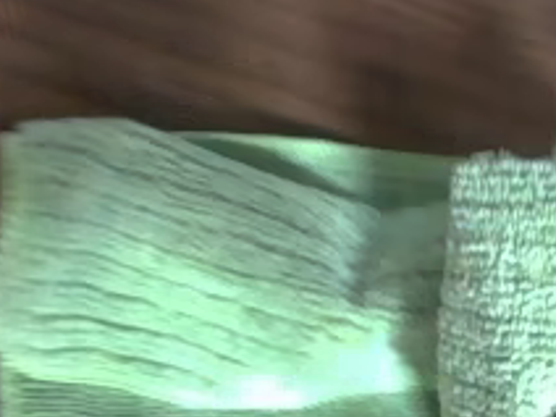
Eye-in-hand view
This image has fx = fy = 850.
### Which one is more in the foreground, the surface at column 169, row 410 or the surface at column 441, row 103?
The surface at column 169, row 410.

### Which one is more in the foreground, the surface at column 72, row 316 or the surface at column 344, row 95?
The surface at column 72, row 316.

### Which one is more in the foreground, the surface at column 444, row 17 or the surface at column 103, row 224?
The surface at column 103, row 224.

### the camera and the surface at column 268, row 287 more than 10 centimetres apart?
Yes.

